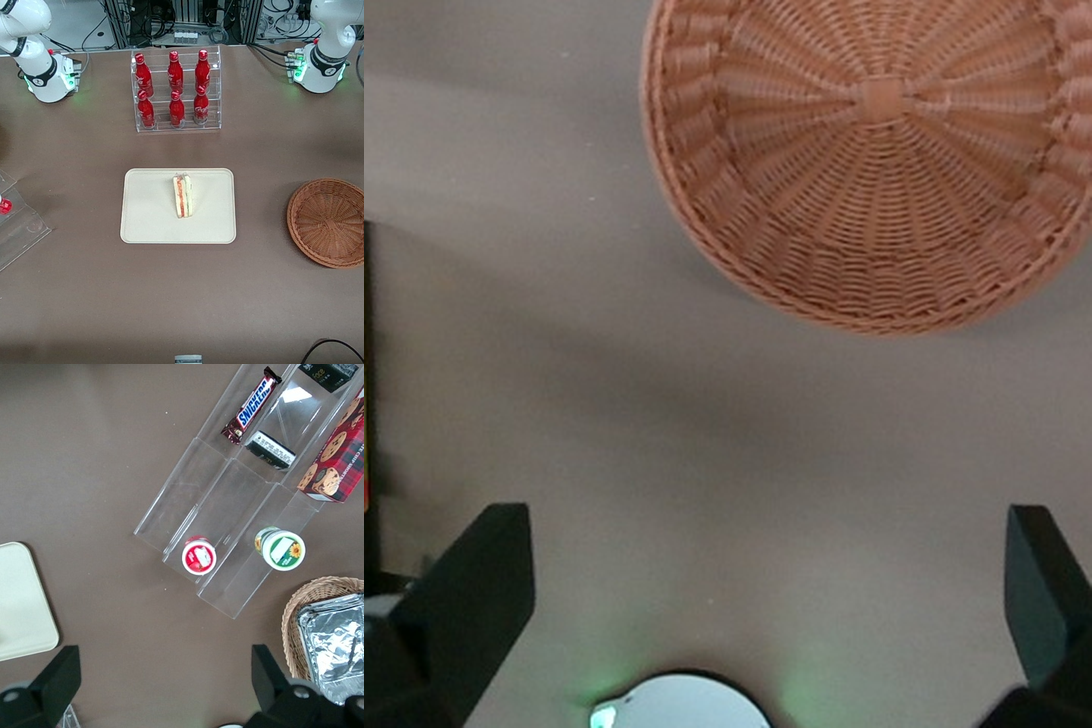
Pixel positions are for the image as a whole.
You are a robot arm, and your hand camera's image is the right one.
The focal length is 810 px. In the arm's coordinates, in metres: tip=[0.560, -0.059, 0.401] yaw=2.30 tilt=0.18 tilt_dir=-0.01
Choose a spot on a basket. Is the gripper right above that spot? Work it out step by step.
Basket: pixel (891, 81)
Going straight down, the gripper lands at: (885, 164)
Offset right in the image ≈ 0.003 m
Offset up in the image ≈ 0.053 m
Image right, in the arm's axes = (cos(yaw), sin(yaw)) = (cos(2.30), sin(2.30)) = (-0.666, 0.746)
Image up, in the arm's axes = (-sin(yaw), cos(yaw)) = (-0.746, -0.666)
Move = offset right × image right + offset up × image up = 0.003 × (-0.666, 0.746) + 0.053 × (-0.746, -0.666) = (-0.042, -0.033) m
New position = tip + move = (0.560, -0.059) + (-0.042, -0.033) = (0.518, -0.092) m
Distance to move = √((-0.042)² + (-0.033)²) = 0.053 m
Lined up (within 0.02 m)? 0.053 ≥ 0.02, so no
